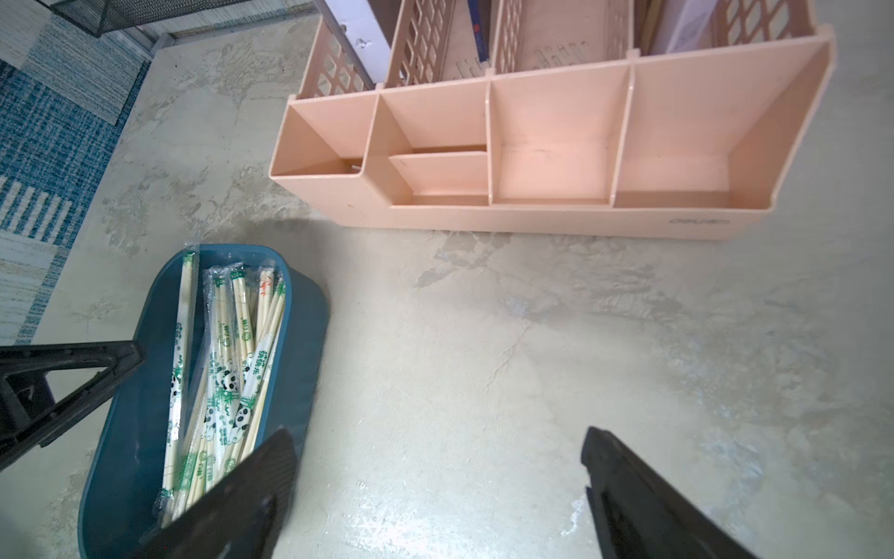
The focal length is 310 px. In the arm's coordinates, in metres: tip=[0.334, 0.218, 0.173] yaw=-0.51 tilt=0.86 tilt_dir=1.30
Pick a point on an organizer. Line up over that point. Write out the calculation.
Organizer: at (575, 136)
Going straight down, the gripper lands at: (498, 427)
Error right in the picture ≈ 0.074 m
Error up in the picture ≈ 0.189 m
Picture right, in the arm's axes = (cos(yaw), sin(yaw)) = (cos(-0.51), sin(-0.51)) = (0.873, -0.488)
Picture up, in the arm's axes = (-sin(yaw), cos(yaw)) = (0.488, 0.873)
Move = error right × picture right + error up × picture up = 0.074 × (0.873, -0.488) + 0.189 × (0.488, 0.873) = (0.157, 0.129) m
New position = tip + move = (0.334, 0.218) + (0.157, 0.129) = (0.491, 0.347) m
Length of the move = √(0.157² + 0.129²) = 0.203 m
Lined up before moving (within 0.02 m)? 0.203 ≥ 0.02, so no
